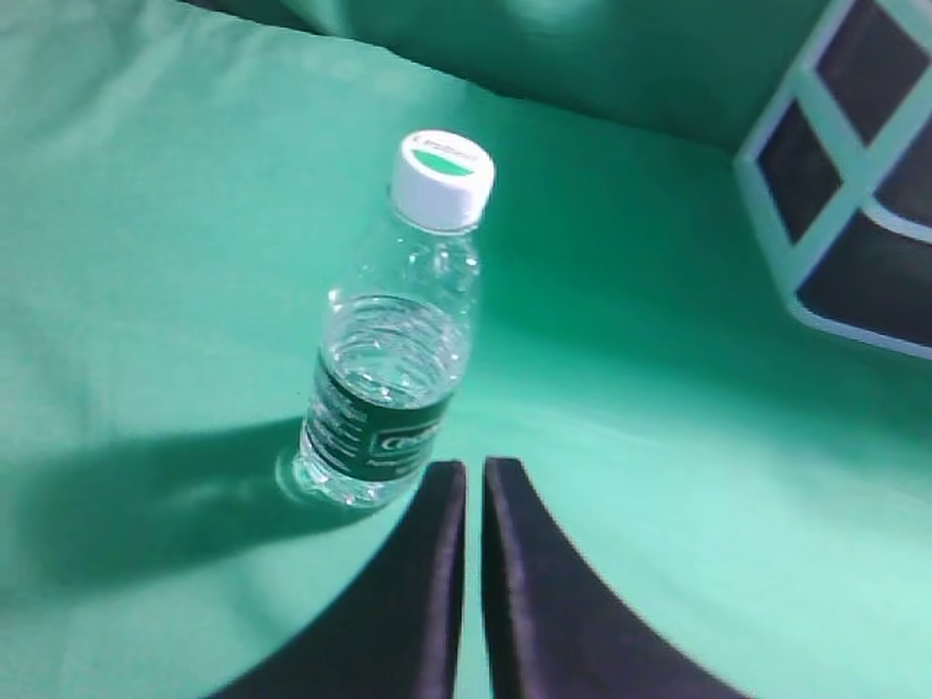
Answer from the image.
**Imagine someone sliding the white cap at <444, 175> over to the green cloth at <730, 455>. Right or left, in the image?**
right

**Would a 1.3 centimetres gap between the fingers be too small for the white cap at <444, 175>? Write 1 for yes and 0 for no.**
1

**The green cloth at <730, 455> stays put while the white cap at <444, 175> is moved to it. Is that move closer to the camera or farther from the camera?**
farther

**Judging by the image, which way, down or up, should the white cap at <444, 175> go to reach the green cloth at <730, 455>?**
down

